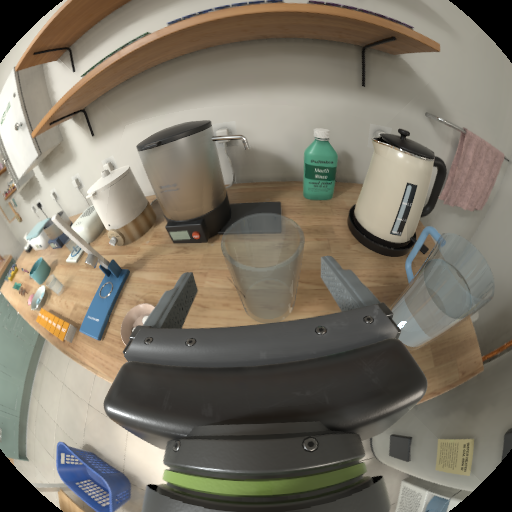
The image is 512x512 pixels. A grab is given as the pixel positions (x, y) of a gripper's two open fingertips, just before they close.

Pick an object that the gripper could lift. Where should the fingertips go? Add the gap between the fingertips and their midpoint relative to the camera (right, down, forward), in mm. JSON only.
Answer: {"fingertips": [[51, 336], [59, 315]], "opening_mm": 67, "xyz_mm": [-526, 183, 283]}

